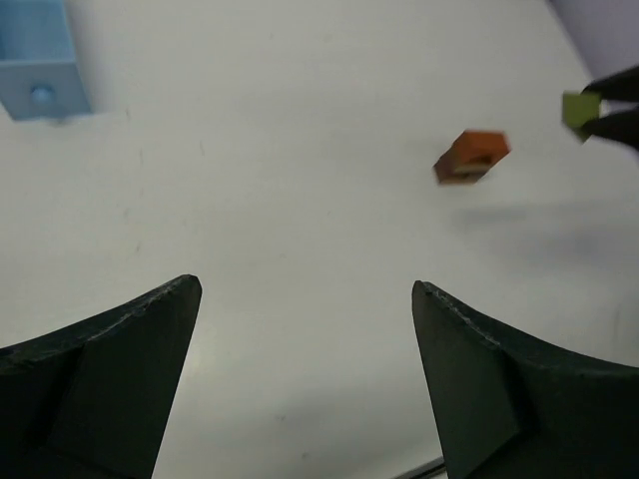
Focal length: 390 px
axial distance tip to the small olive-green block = 19.3 centimetres.
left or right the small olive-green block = Right.
